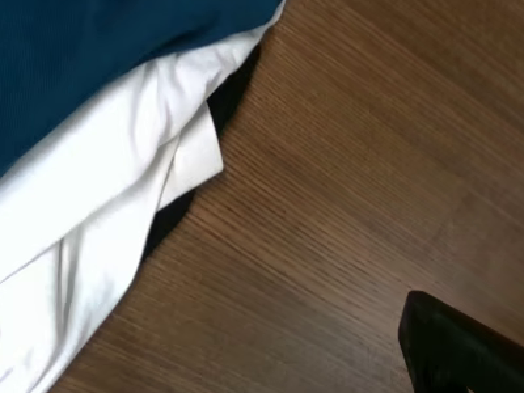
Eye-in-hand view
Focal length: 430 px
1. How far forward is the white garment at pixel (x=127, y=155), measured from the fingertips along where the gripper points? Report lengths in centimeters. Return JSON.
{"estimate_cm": 8.3}
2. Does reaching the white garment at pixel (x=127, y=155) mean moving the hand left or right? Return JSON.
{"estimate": "left"}
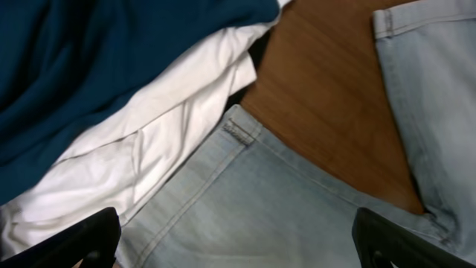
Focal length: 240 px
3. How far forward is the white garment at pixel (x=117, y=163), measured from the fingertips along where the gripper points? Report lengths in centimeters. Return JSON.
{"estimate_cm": 10.1}
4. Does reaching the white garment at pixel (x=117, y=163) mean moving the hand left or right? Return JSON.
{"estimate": "left"}
